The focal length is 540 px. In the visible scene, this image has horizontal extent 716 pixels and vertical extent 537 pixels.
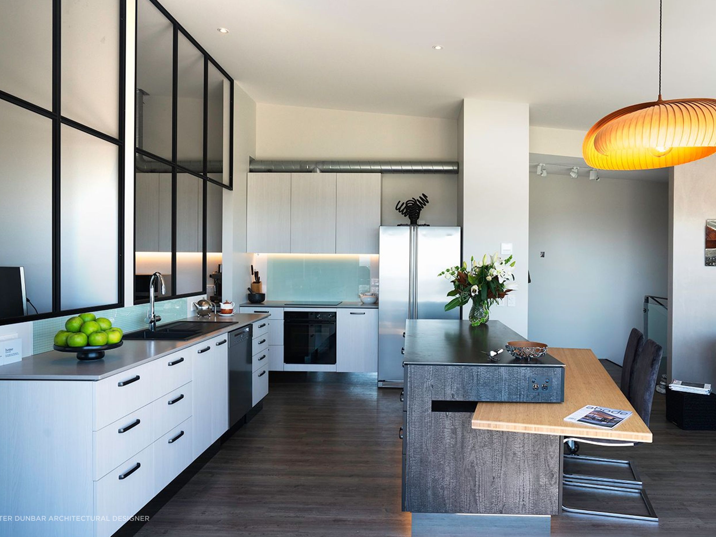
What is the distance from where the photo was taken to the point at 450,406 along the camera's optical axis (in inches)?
116

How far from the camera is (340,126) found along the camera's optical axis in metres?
6.78

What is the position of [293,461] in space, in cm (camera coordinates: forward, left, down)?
(387, 47, 139)

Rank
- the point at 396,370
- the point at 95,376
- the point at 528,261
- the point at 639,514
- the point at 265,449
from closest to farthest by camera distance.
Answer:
the point at 95,376 → the point at 639,514 → the point at 265,449 → the point at 396,370 → the point at 528,261

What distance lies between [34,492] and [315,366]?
4.02 meters

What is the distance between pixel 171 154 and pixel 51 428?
260cm

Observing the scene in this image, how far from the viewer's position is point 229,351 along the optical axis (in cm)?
415

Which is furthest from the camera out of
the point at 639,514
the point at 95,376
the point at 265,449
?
the point at 265,449

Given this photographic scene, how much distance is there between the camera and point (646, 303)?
23.8 ft

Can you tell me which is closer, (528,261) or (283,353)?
(283,353)

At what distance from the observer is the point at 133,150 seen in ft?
12.4

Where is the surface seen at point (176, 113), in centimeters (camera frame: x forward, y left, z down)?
(445, 150, -128)

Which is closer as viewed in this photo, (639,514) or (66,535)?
(66,535)

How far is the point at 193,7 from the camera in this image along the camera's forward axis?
13.6ft

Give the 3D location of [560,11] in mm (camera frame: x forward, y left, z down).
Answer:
(3540, -1348, -1707)

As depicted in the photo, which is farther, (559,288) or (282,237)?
(559,288)

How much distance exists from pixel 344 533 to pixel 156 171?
9.66 ft

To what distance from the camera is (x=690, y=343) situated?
5625mm

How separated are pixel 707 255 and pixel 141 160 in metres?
5.58

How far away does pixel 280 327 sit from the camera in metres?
6.23

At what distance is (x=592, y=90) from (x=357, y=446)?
387cm

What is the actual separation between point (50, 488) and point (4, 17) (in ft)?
7.77

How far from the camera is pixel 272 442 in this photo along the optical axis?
14.1ft
